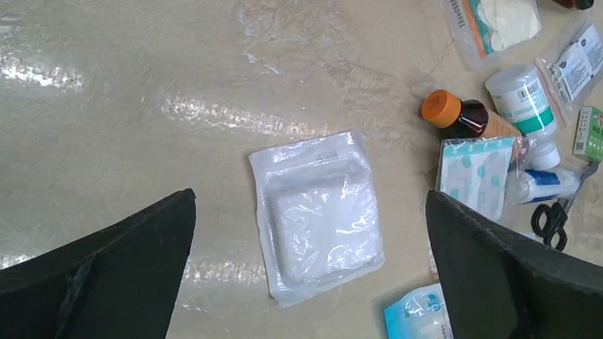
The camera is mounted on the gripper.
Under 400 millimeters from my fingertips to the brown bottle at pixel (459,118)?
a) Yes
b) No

a)

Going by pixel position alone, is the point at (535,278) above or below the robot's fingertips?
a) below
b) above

a)

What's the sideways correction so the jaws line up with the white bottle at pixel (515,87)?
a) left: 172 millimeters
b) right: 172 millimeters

b)

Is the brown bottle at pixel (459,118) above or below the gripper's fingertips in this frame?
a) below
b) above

b)

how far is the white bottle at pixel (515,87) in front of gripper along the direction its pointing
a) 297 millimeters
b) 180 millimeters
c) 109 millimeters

b)

